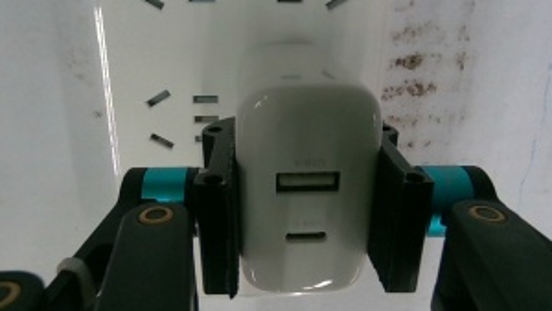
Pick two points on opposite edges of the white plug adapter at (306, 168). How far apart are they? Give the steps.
Physical size ≈ 3.0 cm
Edge pixels: (240, 168), (374, 168)
Apparent size = 374 - 240 = 134 px
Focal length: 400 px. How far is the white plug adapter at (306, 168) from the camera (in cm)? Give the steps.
Distance = focal length × physical size / apparent size = 400 × 3.0 / 134 = 9.0 cm
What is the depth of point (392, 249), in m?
0.086
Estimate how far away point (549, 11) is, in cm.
15.1
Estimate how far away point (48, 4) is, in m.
0.135
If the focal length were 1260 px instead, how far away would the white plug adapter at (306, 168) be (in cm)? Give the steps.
Distance = focal length × physical size / apparent size = 1260 × 3.0 / 134 = 28.2 cm
